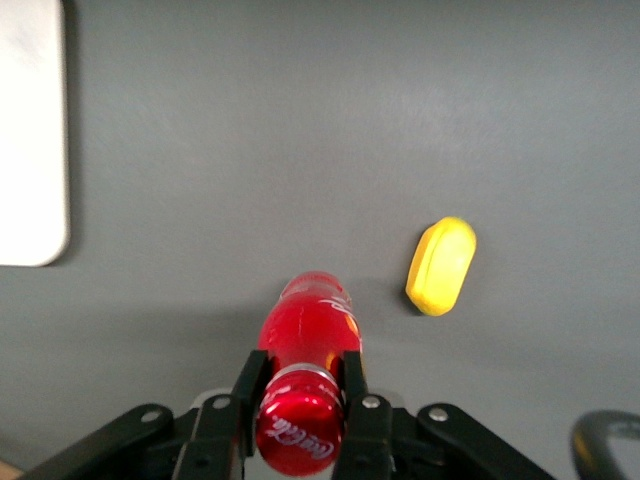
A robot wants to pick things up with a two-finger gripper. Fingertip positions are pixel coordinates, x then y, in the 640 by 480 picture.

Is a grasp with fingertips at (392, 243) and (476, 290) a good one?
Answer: Yes

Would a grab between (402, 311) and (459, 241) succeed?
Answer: No

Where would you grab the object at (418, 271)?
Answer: [[399, 244], [470, 285]]

